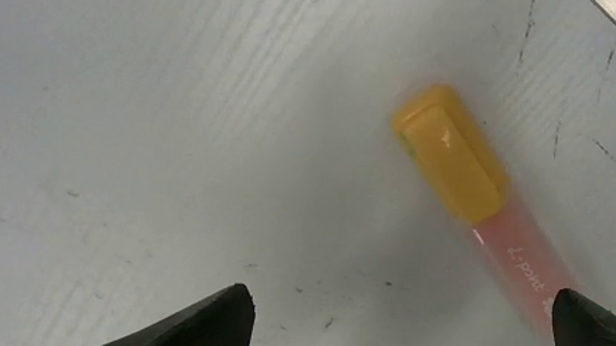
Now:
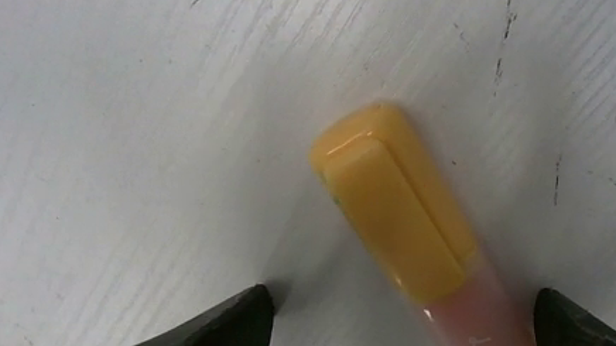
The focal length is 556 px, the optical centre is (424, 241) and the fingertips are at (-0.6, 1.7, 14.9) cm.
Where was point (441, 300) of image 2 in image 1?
[485, 220]
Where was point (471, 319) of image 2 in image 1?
[508, 234]
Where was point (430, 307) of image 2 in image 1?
[477, 226]
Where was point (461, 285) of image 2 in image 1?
[500, 209]
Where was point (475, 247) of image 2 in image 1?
[505, 183]
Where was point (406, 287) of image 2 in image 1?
[461, 212]
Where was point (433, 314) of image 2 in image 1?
[479, 232]
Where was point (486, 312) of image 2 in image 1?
[519, 228]
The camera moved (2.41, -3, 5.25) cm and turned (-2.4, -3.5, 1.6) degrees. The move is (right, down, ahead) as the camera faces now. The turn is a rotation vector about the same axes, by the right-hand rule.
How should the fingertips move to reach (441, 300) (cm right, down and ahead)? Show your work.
Same point in image 1: (485, 220)
Lens distortion: small
Corrected for the turn = (485, 220) rotated by (2.4, 3.5, -1.6) degrees = (519, 194)
Parallax in y = 194 - 300 = -106 px
Pixels from centre = 194 - 241 = -47 px
Depth = (focal length * move down - pixels from centre * move ahead) / parallax = (556 * (-3) - (-47) * 5.25) / (-106) = (-1668 - (-246.75)) / (-106) = -1421.25 / (-106) = 13.4 cm
Right of the camera = (x - centre x) * depth / focal length = (441 - 424) * 13.4 / 556 = 0.4 cm
Down from the camera = (y - centre y) * depth / focal length = (300 - 241) * 13.4 / 556 = 1.4 cm
From the fingertips = (right, down, depth) - fingertips = (0.4, 1.4, 13.4) - (-0.6, 1.7, 14.9) = (1.0, -0.3, -1.5) cm
Between the fingers? maybe
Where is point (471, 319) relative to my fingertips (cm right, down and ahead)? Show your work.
Same point in image 1: (508, 234)
Lens distortion: small
Corrected for the turn = (508, 234) rotated by (2.4, 3.5, -1.6) degrees = (543, 208)
Parallax in y = 208 - 319 = -111 px
Pixels from centre = 208 - 241 = -33 px
Depth = (focal length * move down - pixels from centre * move ahead) / parallax = (556 * (-3) - (-33) * 5.25) / (-111) = (-1668 - (-173.25)) / (-111) = -1494.75 / (-111) = 13.5 cm
Right of the camera = (x - centre x) * depth / focal length = (471 - 424) * 13.5 / 556 = 1.1 cm
Down from the camera = (y - centre y) * depth / focal length = (319 - 241) * 13.5 / 556 = 1.9 cm
From the fingertips = (right, down, depth) - fingertips = (1.1, 1.9, 13.5) - (-0.6, 1.7, 14.9) = (1.7, 0.2, -1.4) cm
Between the fingers? yes
